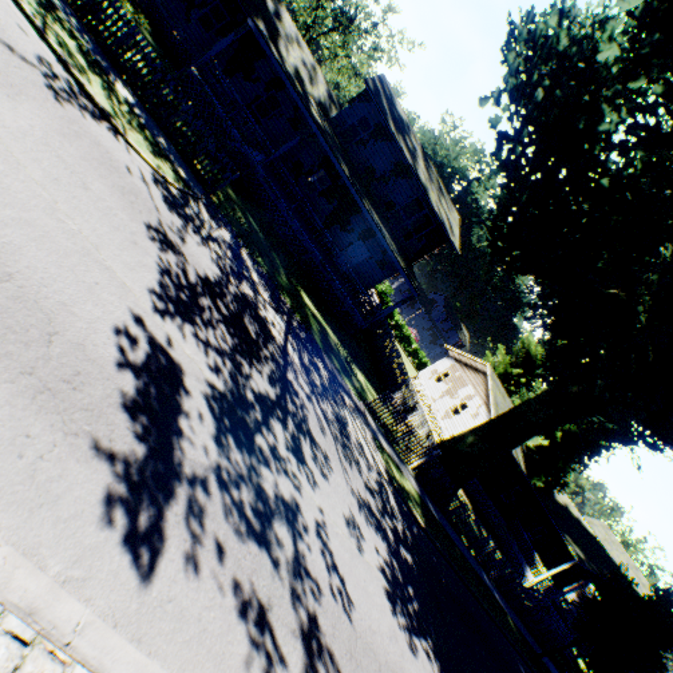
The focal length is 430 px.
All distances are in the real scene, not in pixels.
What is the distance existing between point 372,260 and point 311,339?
12.7 meters

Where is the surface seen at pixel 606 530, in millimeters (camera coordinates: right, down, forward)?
(33455, 23667, 54234)

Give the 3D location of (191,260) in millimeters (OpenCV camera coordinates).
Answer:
(-3467, -1878, 10295)

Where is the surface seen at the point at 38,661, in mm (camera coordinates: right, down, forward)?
(-2338, 2533, 3662)

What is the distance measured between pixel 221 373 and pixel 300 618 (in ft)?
14.3

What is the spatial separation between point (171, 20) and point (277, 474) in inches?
964

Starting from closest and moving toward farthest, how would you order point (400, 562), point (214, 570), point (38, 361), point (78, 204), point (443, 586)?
1. point (38, 361)
2. point (214, 570)
3. point (78, 204)
4. point (400, 562)
5. point (443, 586)

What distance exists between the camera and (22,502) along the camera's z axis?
4120 millimetres

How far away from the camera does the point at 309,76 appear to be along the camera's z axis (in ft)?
81.3

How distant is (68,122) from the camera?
846 centimetres

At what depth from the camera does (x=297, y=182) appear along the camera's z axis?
2520 cm

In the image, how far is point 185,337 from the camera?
26.9 ft

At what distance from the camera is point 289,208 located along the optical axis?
21112mm

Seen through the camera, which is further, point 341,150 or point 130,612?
point 341,150

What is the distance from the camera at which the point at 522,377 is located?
44.1 meters

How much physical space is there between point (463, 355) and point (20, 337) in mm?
37149

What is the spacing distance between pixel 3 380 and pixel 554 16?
16846mm

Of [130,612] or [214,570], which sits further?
[214,570]

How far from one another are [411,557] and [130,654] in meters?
10.5

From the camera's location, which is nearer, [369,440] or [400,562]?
[400,562]

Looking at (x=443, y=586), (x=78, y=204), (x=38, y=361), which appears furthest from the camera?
(x=443, y=586)

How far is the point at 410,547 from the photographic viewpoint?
13.7 meters

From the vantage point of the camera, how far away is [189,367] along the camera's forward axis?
25.6 feet
